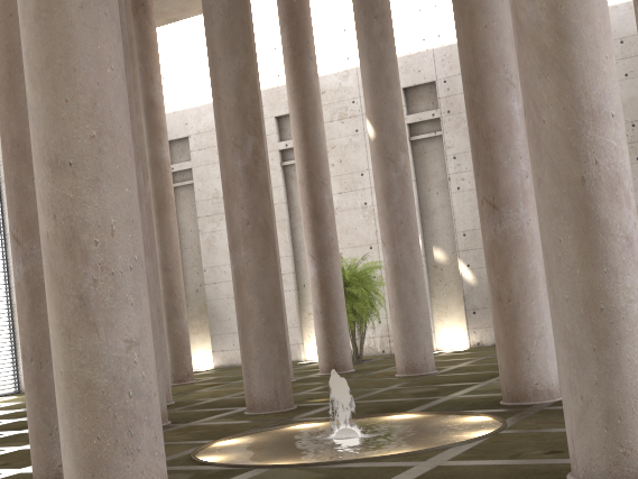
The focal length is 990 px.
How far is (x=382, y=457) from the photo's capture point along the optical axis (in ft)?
34.6

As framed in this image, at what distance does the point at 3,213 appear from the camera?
29454 millimetres

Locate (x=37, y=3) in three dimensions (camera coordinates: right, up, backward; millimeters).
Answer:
(-2178, 1823, -7588)

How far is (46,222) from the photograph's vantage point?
24.8 ft

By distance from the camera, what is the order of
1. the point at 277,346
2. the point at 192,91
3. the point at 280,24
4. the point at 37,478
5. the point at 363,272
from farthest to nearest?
the point at 192,91 > the point at 363,272 > the point at 280,24 > the point at 277,346 > the point at 37,478

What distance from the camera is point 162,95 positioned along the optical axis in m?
26.2

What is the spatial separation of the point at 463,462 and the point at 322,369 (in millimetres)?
13662

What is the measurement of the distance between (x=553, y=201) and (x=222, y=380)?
57.7 feet

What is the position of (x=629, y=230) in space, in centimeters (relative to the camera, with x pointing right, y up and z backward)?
(253, 7, -829)

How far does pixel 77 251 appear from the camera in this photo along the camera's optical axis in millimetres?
7439

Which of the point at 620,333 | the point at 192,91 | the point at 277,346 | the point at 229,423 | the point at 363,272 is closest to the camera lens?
the point at 620,333

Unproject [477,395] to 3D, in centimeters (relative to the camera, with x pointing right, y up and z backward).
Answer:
(244, -242, -1557)

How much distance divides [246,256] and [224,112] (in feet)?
7.98

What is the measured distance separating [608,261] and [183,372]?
18.6m

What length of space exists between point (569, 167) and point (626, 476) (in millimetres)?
2520

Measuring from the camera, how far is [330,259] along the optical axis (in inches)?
921

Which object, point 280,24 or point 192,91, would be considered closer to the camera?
point 280,24

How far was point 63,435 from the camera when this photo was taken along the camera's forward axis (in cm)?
751

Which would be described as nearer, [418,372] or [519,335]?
[519,335]

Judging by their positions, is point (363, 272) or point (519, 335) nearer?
point (519, 335)

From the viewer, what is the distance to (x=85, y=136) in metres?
7.51

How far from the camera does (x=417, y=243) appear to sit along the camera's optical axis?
20.8 metres

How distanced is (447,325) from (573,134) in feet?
64.3
